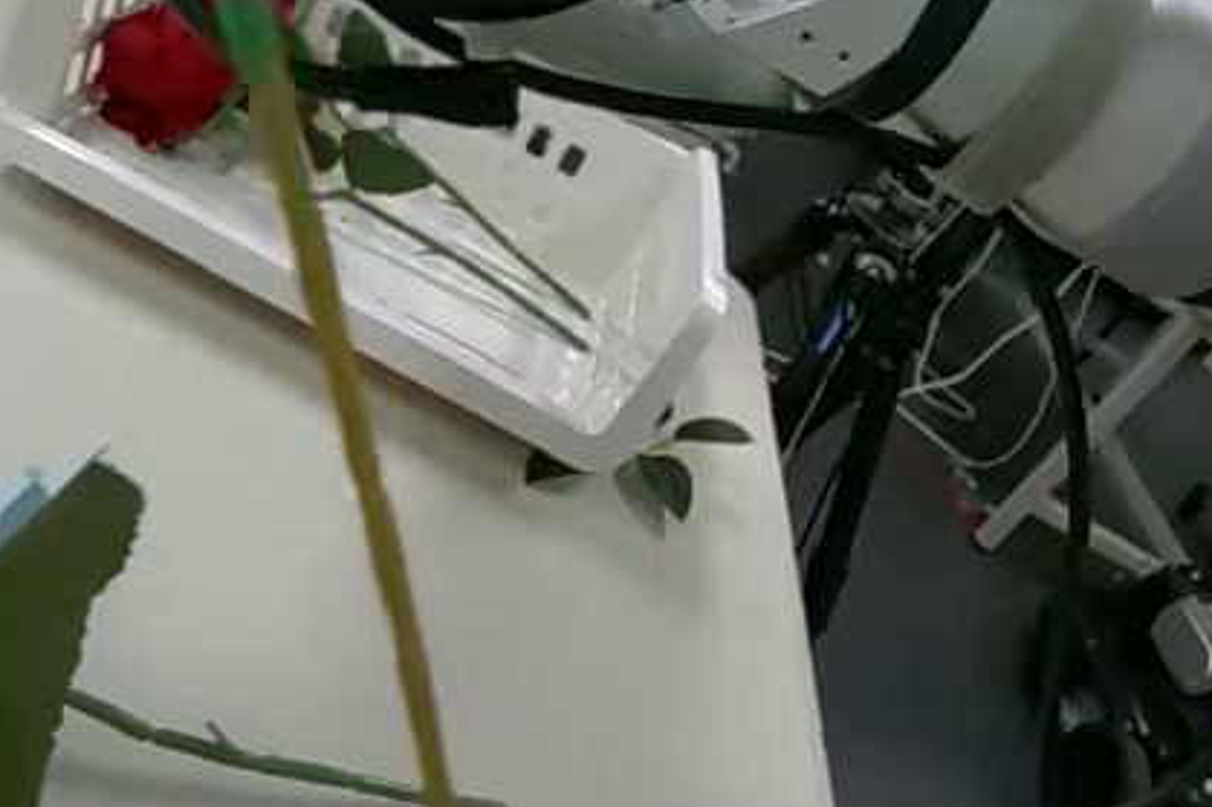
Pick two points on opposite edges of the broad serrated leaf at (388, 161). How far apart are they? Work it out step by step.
True span: about 4.1 cm
Edges: (345, 161), (420, 161)
Span in the image = 420 - 345 = 75 px
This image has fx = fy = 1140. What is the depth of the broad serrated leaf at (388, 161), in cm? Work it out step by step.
Distance = focal length * true span / span in the image = 1140 * 4.1 / 75 = 62.3 cm
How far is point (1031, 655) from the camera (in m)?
2.44
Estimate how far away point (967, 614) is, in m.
2.46
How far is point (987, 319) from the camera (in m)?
3.75
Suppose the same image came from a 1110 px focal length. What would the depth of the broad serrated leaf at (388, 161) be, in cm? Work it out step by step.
Distance = focal length * true span / span in the image = 1110 * 4.1 / 75 = 60.7 cm
